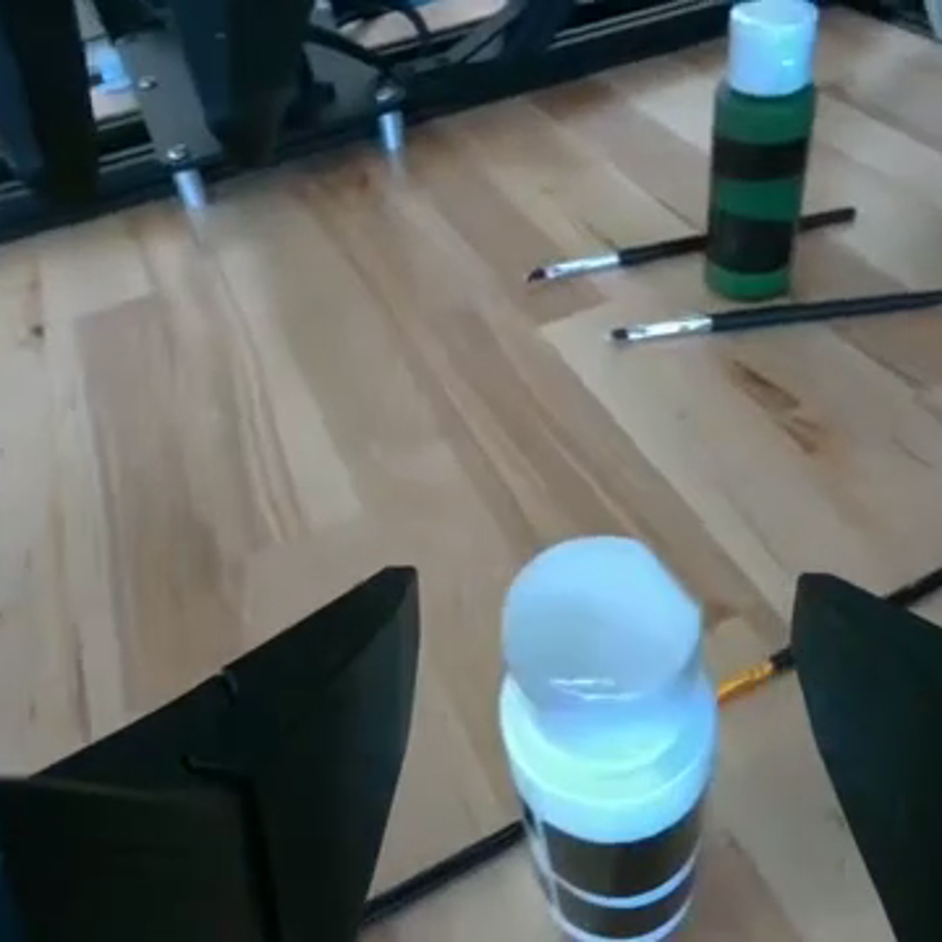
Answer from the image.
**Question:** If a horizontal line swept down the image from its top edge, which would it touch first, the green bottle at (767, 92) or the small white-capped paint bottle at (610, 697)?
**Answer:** The green bottle.

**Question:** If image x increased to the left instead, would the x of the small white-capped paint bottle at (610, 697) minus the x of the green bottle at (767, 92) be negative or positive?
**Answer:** Positive.

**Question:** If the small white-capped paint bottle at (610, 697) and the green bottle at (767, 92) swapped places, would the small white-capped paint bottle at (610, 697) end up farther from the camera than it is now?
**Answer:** Yes.

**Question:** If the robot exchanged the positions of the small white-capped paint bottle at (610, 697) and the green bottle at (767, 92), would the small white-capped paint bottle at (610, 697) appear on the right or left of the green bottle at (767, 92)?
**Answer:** Right.

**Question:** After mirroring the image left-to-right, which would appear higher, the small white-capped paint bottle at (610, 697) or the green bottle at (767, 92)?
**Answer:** The green bottle.

